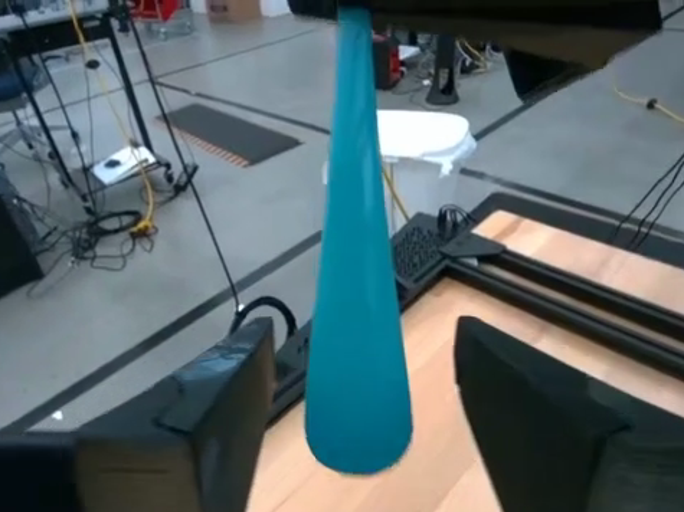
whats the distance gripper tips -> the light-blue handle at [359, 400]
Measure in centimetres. 2.8 cm.
